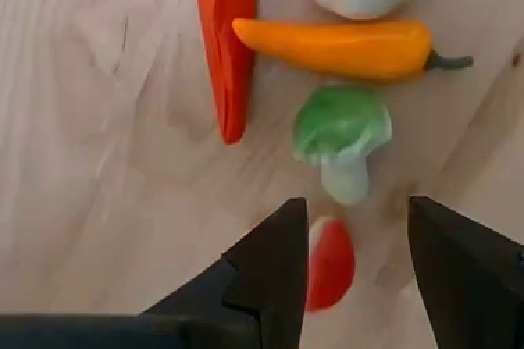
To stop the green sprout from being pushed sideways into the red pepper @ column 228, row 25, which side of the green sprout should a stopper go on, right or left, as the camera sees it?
left
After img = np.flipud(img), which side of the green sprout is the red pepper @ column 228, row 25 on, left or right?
left
